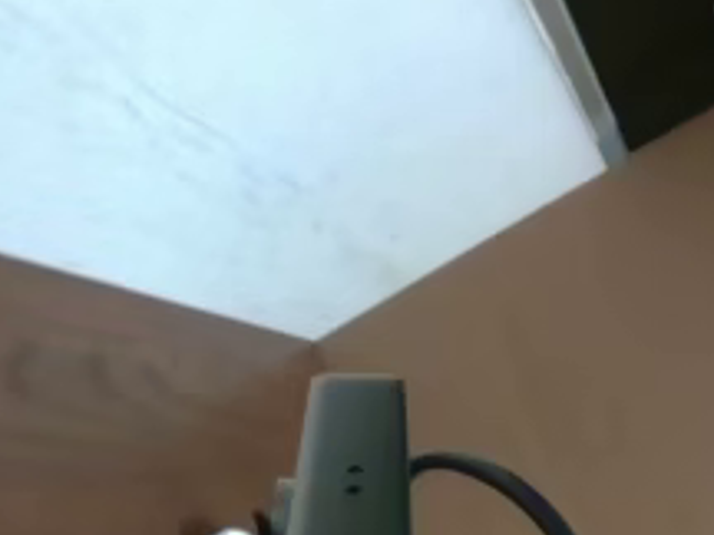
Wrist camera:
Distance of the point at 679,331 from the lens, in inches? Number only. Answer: 39
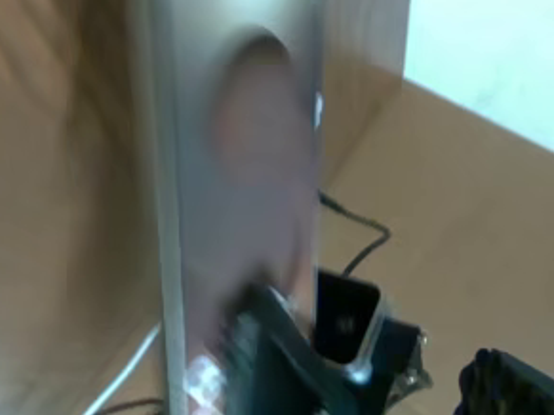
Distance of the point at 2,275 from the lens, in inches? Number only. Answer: 13
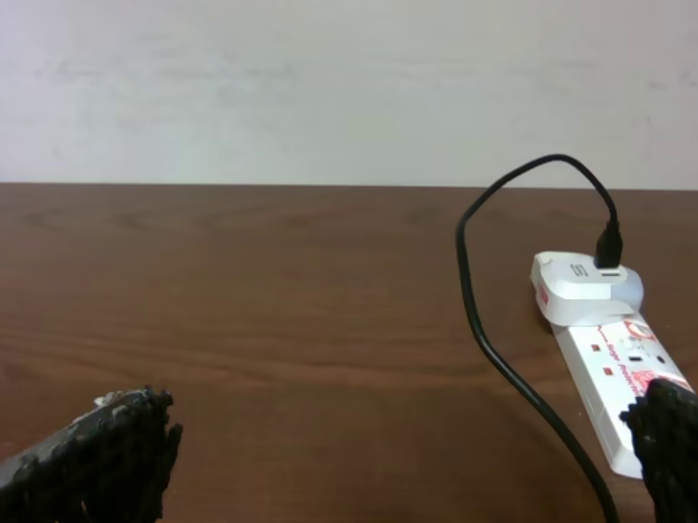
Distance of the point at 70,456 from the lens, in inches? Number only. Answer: 3
